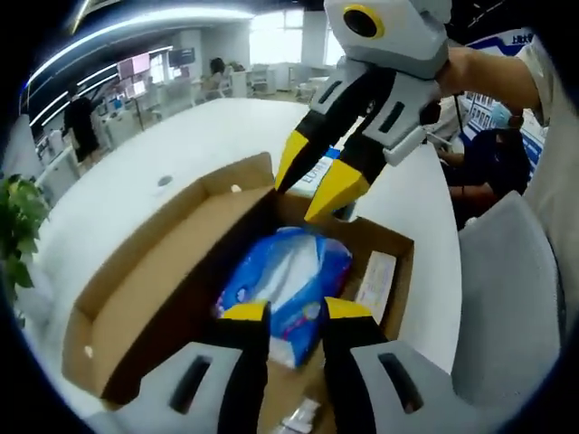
Comparing how far pixel (355, 189) and the desk at (137, 190) are from the camera, the farther is the desk at (137, 190).
The distance from the camera to the blue packet at (285, 277) is 16.9 cm.
For pixel (164, 158) versus the open box at (171, 298), the deeper object is pixel (164, 158).
The distance of the open box at (171, 298) from the blue packet at (285, 277) is about 10.2 cm.
Seen from the camera, pixel (454, 191) lies at a depth of 61.8 cm.
Pixel (305, 133) is at a depth of 13.0 cm.
